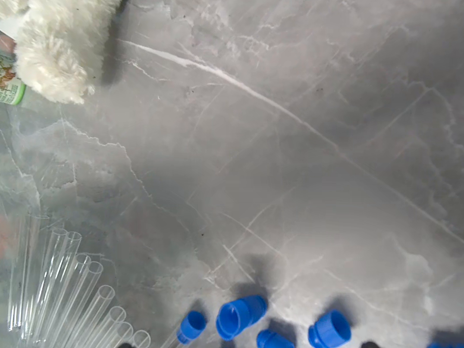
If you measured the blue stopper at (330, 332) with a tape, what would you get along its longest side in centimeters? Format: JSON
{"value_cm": 2.3}
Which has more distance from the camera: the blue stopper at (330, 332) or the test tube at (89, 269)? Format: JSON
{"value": "test tube"}
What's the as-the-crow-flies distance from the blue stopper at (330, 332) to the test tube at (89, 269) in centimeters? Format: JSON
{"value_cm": 25.8}
